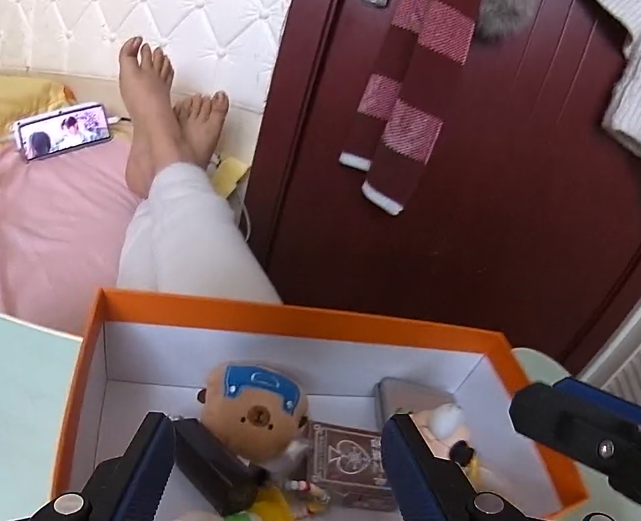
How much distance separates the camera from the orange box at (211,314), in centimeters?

18.9 cm

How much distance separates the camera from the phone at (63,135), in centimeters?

57.4 cm

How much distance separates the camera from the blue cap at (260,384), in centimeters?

19.5 cm

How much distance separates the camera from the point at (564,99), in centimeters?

54.6 cm

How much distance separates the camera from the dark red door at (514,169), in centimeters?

62.3 cm

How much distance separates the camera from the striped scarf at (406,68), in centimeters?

53.8 cm

